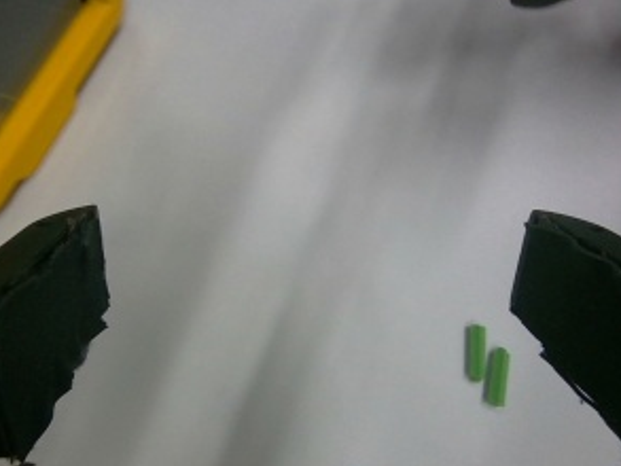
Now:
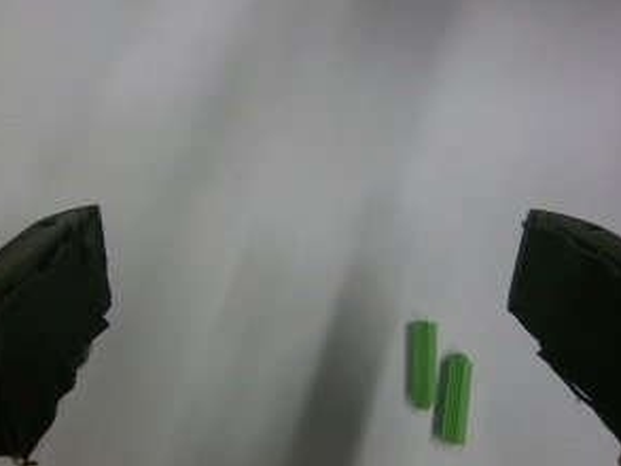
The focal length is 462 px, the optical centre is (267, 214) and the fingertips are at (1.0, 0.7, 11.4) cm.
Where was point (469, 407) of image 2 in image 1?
[507, 383]
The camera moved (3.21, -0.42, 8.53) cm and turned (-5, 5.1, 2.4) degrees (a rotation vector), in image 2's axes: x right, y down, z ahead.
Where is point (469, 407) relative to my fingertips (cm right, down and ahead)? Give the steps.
Match in image 1: (507, 383)
Lens distortion: small
With the camera's turn undone = (507, 383) rotated by (5, -5.1, -2.4) degrees = (457, 324)
Disparity in y = 324 - 407 = -83 px
Pixels from centre = 324 - 214 = 110 px
Depth = (focal length * move down - pixels from centre * move ahead) / disparity = (462 * (-0.42) - 110 * 8.53) / (-83) = (-194.04 - 938.3) / (-83) = -1132.34 / (-83) = 13.6 cm
Right of the camera = (x - centre x) * depth / focal length = (469 - 267) * 13.6 / 462 = 5.9 cm
Down from the camera = (y - centre y) * depth / focal length = (407 - 214) * 13.6 / 462 = 5.7 cm
From the fingertips = (right, down, depth) - fingertips = (5.9, 5.7, 13.6) - (1.0, 0.7, 11.4) = (4.9, 5.0, 2.2) cm
If I closed now, would that point be between the fingertips? no
